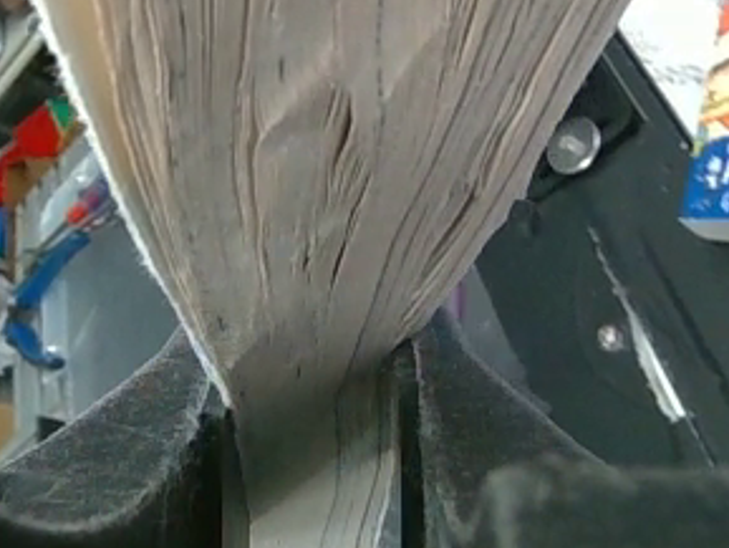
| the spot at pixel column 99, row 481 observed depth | 7.7 cm |
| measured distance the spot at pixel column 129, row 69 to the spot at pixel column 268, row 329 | 3.6 cm |
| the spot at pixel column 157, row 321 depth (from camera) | 74.0 cm |
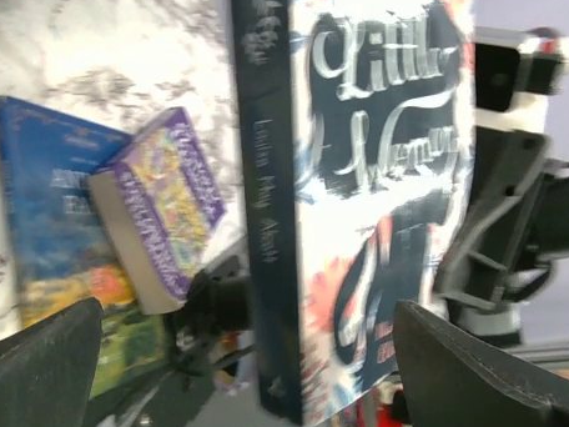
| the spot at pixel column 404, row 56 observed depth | 17.8 cm |
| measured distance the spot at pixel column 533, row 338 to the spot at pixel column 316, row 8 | 79.6 cm |
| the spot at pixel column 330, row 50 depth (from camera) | 14.4 cm |
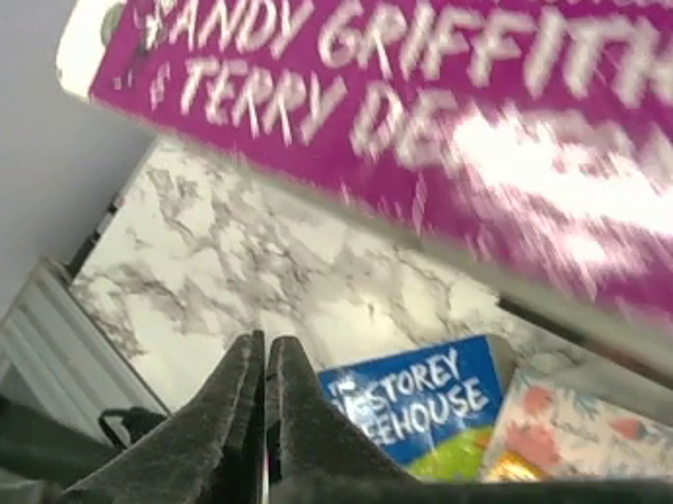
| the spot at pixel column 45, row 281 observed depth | 70.2 cm |
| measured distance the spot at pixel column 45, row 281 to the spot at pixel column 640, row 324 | 69.3 cm |
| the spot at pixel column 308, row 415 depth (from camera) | 10.1 cm |
